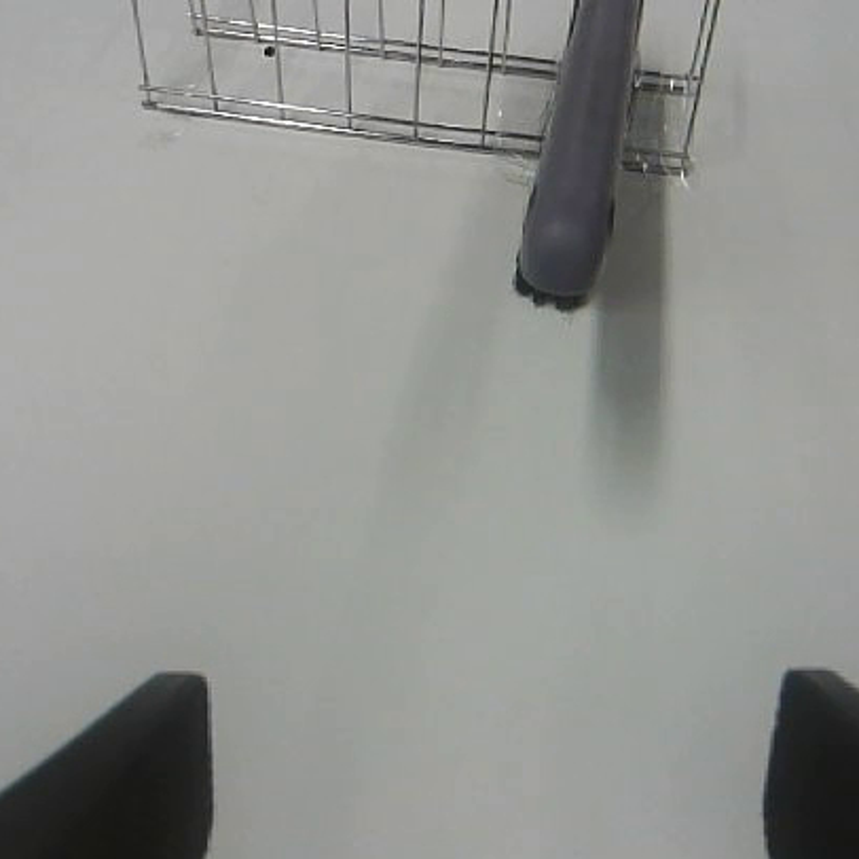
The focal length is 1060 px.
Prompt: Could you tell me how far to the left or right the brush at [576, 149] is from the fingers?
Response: 3.5cm right.

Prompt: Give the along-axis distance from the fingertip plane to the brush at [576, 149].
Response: Approx. 27.3cm.

